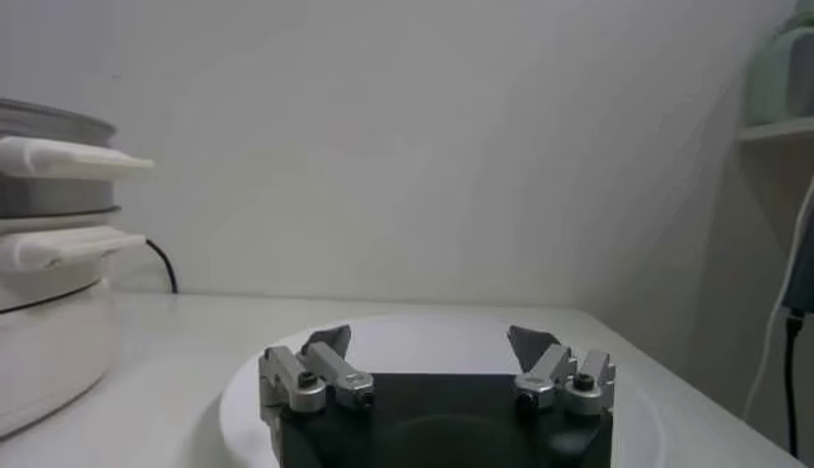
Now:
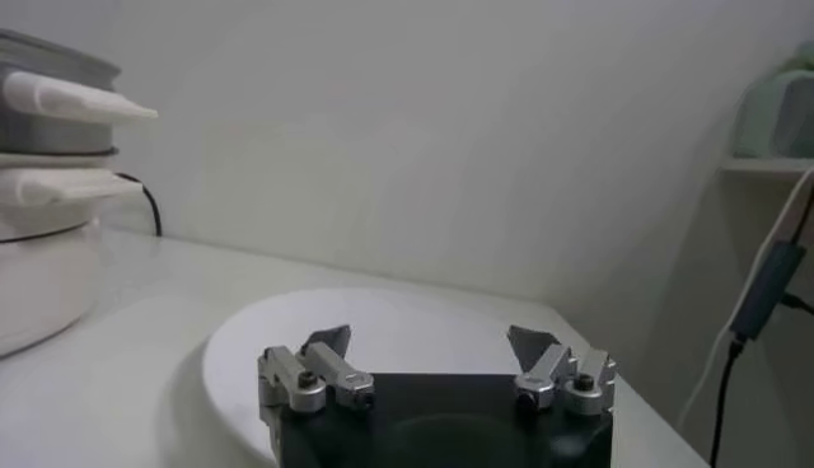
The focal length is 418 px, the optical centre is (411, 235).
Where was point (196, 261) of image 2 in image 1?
[213, 312]
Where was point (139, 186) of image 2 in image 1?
[142, 238]
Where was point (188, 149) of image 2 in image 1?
[195, 202]
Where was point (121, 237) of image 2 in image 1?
[138, 298]
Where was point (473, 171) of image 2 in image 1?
[480, 182]
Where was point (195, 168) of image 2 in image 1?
[203, 220]
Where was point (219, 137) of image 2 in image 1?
[223, 187]
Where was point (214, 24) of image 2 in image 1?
[206, 79]
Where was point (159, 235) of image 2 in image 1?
[175, 293]
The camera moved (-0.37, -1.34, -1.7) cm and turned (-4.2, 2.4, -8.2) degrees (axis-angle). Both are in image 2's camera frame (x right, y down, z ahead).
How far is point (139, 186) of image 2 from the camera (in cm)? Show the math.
Same point in image 1: (142, 238)
Lens distortion: small
With the camera's turn undone = (142, 238) rotated by (4.2, -2.4, 8.2) degrees = (120, 166)
Disparity in y = 166 - 186 = -20 px
Pixels from centre = 166 - 235 = -69 px
Depth = (focal length · move down - pixels from centre · move ahead) / disparity = (418 · (-1.34) - (-69) · (-1.7)) / (-20) = (-560.12 - 117.3) / (-20) = -677.42 / (-20) = 33.9 cm
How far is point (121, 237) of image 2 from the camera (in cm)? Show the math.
Same point in image 1: (138, 298)
Lens distortion: small
With the camera's turn undone = (138, 298) rotated by (4.2, -2.4, 8.2) degrees = (110, 227)
Disparity in x = 110 - 121 = -11 px
Pixels from centre = 110 - 411 = -301 px
Depth = (focal length · move right - pixels from centre · move ahead) / disparity = (418 · (-0.37) - (-301) · (-1.7)) / (-11) = (-154.66 - 511.7) / (-11) = -666.36 / (-11) = 60.6 cm
